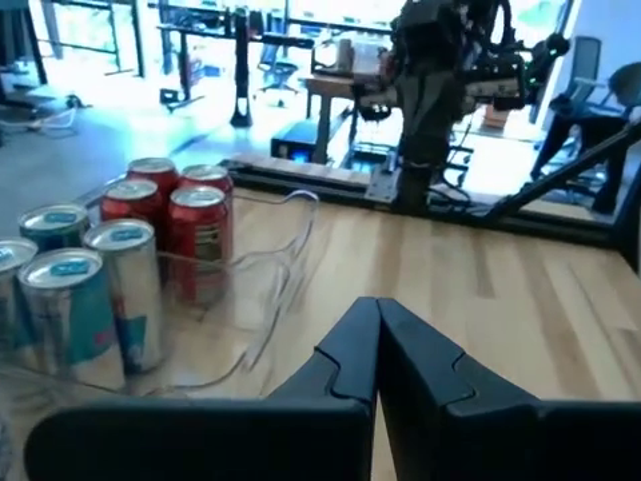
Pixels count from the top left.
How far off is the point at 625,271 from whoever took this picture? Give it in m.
0.652 metres

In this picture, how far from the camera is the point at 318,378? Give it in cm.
6.5 centimetres

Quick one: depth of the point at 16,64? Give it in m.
3.821 metres

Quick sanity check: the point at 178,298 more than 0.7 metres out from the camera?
no

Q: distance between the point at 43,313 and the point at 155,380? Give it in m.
0.133 metres

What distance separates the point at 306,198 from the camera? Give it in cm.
79.5 centimetres

